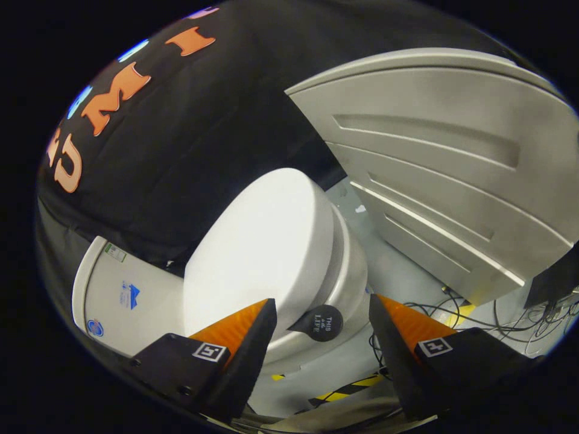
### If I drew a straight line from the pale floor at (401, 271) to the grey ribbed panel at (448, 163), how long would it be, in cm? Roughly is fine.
43 centimeters

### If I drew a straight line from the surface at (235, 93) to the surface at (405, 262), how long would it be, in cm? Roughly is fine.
95 centimeters

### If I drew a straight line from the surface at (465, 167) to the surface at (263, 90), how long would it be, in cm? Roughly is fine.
86 centimeters

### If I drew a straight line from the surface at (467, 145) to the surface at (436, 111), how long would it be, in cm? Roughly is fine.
4 centimeters

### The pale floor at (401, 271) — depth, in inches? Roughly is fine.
18 inches

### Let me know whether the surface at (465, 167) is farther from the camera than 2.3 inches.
yes

